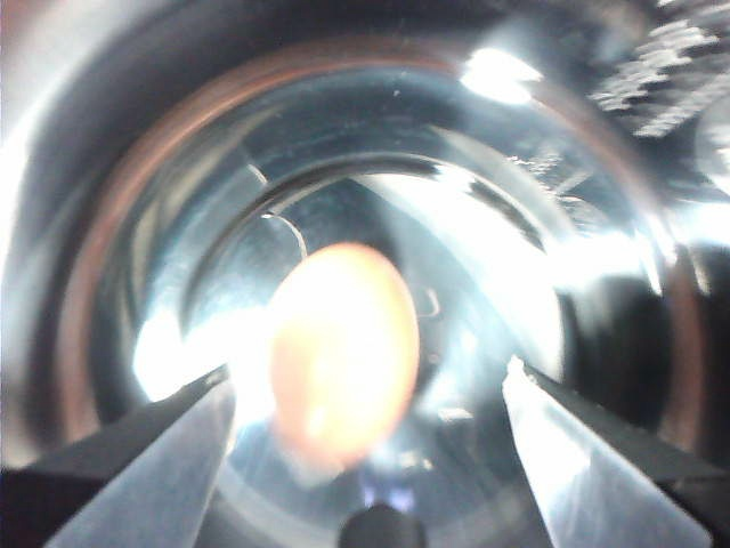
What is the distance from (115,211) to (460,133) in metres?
0.11

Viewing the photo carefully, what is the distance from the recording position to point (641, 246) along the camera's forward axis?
0.521 ft

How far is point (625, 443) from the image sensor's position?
8.1 cm

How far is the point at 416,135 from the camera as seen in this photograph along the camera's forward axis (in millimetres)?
174

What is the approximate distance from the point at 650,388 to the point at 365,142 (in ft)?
0.40

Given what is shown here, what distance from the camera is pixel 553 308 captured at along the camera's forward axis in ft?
0.60

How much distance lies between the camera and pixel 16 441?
147mm

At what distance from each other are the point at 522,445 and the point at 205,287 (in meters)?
0.12

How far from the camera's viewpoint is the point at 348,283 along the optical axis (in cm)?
12.3

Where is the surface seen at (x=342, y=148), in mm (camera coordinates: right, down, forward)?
(-11, -43, 179)

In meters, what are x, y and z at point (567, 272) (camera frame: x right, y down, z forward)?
(0.067, 0.000, 0.180)

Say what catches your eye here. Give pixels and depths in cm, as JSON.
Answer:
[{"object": "egg", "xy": [343, 355], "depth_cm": 12.1}]

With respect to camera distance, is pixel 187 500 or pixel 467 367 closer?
pixel 187 500

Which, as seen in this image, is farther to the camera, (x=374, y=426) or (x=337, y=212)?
(x=337, y=212)

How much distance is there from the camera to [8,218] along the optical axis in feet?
0.45

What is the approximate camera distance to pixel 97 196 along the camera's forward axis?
0.514 feet

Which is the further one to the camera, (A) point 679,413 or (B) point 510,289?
(B) point 510,289
